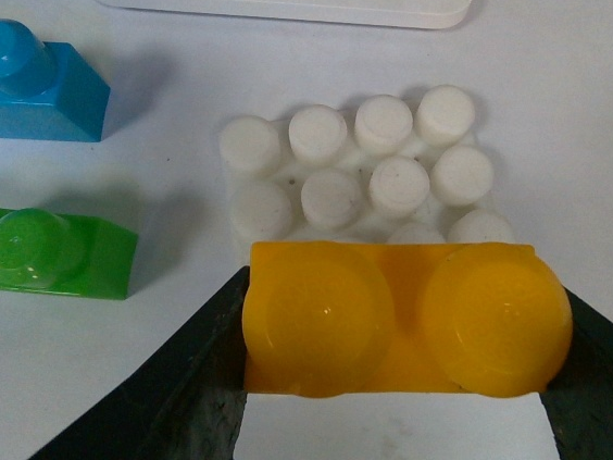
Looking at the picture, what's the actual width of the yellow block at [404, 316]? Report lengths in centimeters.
2.8 centimeters
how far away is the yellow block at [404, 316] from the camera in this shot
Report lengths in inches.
3.3 inches
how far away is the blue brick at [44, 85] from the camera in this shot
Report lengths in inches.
7.0 inches
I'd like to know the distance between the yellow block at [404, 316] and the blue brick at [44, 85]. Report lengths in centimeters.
18.0 centimeters
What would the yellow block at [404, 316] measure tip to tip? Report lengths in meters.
0.057 meters
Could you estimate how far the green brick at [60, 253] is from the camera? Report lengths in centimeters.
15.1 centimeters
